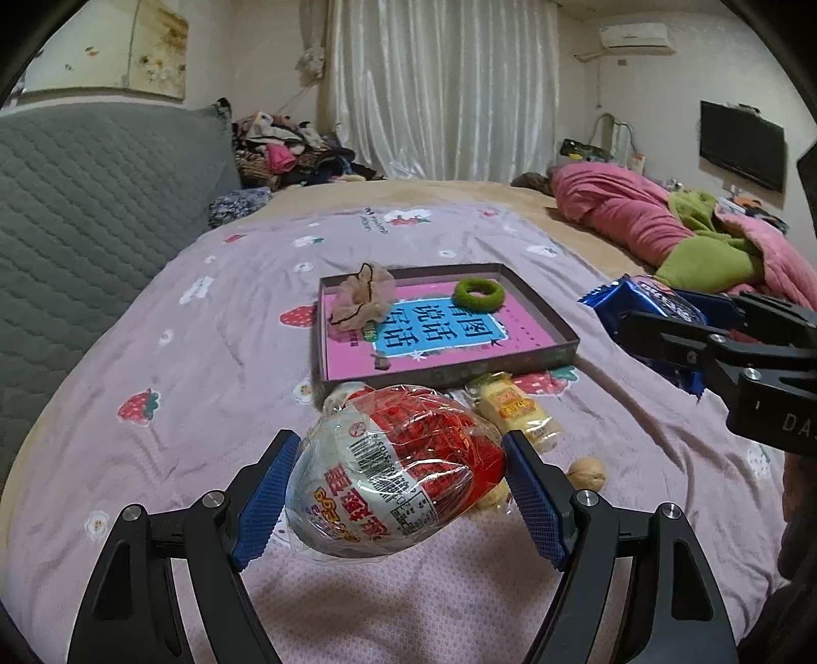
the beige scrunchie is the destination; in depth from the camera, the yellow snack pack @ (515, 408) goes farther
In the frame, the yellow snack pack @ (515, 408) relative to the beige scrunchie is on the right.
depth from camera, the yellow snack pack @ (515, 408) vs the red-and-white egg-shaped snack pack @ (393, 470): farther
Sliding the beige scrunchie over to the red-and-white egg-shaped snack pack @ (393, 470) would move it in the image in this vertical direction: down.
Toward the beige scrunchie, the yellow snack pack @ (515, 408) must move in the image in this vertical direction: up.
